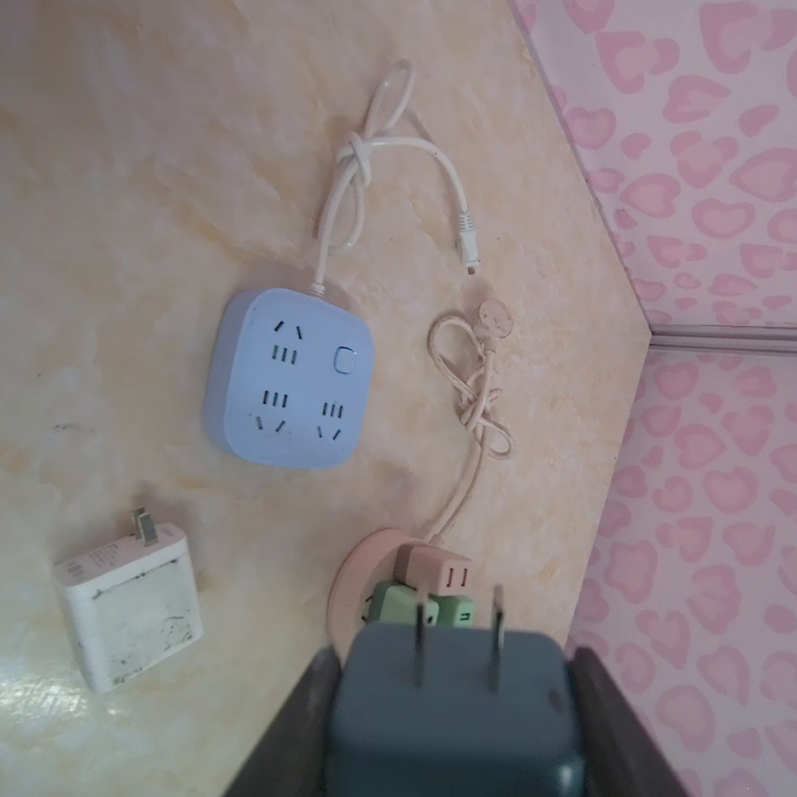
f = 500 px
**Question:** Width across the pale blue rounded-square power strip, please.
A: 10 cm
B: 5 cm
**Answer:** A

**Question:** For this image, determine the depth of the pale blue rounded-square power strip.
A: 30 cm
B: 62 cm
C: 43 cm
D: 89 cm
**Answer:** A

